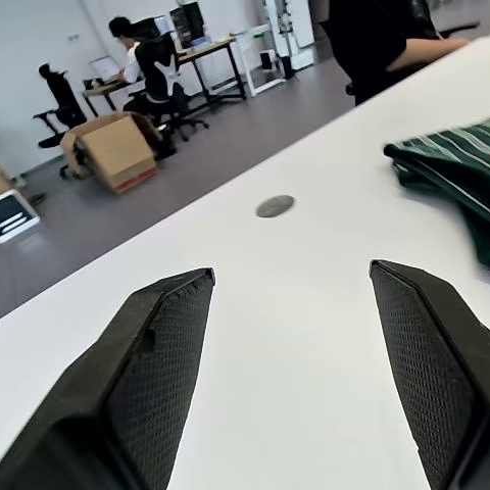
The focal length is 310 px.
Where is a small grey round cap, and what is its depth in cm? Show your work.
Pixel: (276, 206)
Edges: (257, 214), (294, 198)
Apparent size = √((294 - 257)² + (214 - 198)²) = 40 px
True size ≈ 5.7 cm
Distance from the camera = focal length × true size / apparent size = 310 × 5.7 / 40 = 44.2 cm
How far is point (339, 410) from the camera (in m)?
0.200
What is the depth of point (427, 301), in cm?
6.7
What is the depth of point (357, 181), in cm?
41.3
